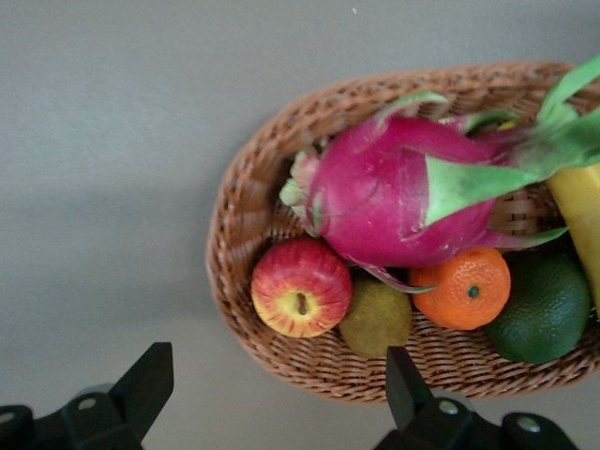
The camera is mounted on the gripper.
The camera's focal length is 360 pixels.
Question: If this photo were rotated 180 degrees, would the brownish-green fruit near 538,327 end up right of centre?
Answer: no

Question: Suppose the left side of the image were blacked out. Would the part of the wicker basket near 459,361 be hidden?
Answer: no

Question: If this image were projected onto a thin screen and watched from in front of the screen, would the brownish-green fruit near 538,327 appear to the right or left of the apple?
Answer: right

